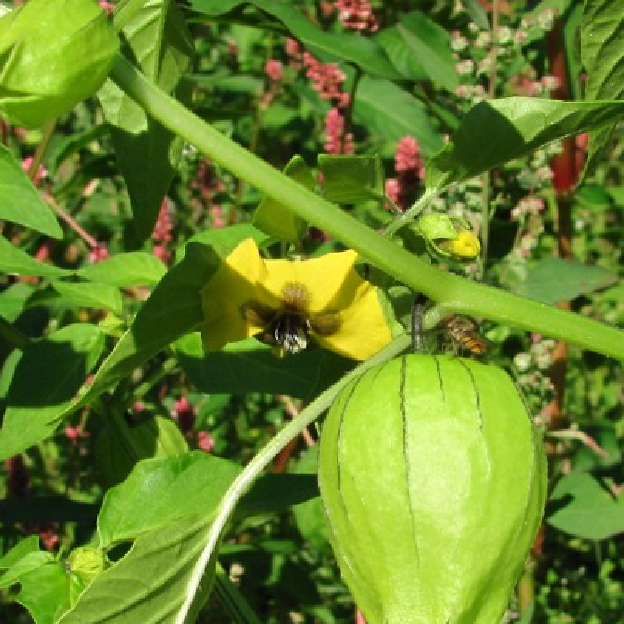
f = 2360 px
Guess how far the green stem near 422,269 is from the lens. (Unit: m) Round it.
0.29
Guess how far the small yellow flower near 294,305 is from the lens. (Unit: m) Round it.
0.35
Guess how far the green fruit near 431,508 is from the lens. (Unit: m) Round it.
0.29
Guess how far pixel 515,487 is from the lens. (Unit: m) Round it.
0.29
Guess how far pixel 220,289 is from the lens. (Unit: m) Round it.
0.34
